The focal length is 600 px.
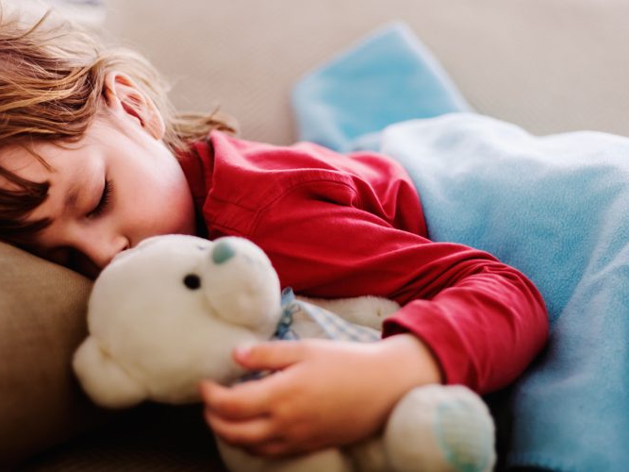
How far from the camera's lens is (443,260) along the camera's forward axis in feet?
1.91

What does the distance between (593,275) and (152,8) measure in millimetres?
993

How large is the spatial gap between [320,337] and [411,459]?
0.47 feet

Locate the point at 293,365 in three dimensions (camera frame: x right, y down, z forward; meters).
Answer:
(-0.02, 0.10, 0.44)

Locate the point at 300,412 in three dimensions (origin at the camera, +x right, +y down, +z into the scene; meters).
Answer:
(-0.01, 0.12, 0.42)

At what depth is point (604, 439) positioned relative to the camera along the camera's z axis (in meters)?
0.47

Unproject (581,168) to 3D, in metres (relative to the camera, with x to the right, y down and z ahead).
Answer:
(0.30, -0.07, 0.66)

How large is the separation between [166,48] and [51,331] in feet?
2.51

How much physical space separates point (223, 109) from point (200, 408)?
656 mm

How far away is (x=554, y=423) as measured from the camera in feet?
1.60

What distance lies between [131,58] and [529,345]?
2.34ft

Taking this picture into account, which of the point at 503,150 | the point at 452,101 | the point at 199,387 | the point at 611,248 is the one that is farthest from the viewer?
the point at 452,101

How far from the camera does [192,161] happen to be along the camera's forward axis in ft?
2.50

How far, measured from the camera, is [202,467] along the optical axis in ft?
1.73

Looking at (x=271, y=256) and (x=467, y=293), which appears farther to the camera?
(x=271, y=256)

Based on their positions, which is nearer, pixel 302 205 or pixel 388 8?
pixel 302 205

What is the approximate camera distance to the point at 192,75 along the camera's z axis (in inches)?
43.9

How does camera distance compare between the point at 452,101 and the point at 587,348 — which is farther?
the point at 452,101

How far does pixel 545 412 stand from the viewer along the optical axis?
50 cm

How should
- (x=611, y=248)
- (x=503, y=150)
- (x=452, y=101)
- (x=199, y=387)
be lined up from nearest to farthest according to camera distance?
1. (x=199, y=387)
2. (x=611, y=248)
3. (x=503, y=150)
4. (x=452, y=101)

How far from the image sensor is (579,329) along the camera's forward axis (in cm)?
54

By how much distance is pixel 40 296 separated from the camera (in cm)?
53

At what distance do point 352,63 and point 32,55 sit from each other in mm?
603
